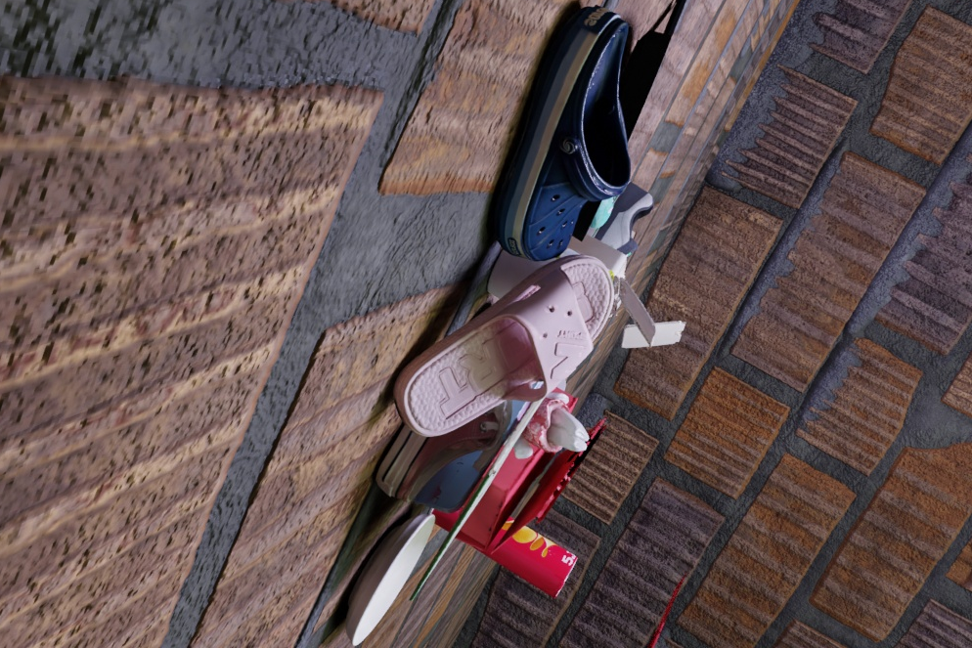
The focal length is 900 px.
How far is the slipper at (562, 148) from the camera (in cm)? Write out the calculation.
Edges: (618, 14), (533, 260)
True span parallel to the image plane ≈ 22.2 cm
Apparent span = √((618 − 533)² + (260 − 14)²) = 260 px
Distance from the camera = focal length × true span / apparent span = 900 × 22.2 / 260 = 76.8 cm
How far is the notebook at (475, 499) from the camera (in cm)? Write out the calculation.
Edges: (538, 399), (410, 601)
True span parallel to the image plane ≈ 25.8 cm
Apparent span = √((538 − 410)² + (601 − 399)²) = 239 px
Distance from the camera = focal length × true span / apparent span = 900 × 25.8 / 239 = 97.2 cm
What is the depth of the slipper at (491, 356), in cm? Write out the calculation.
Edges: (409, 428), (612, 278)
True span parallel to the image plane ≈ 22.6 cm
Apparent span = √((612 − 409)² + (428 − 278)²) = 252 px
Distance from the camera = focal length × true span / apparent span = 900 × 22.6 / 252 = 80.7 cm
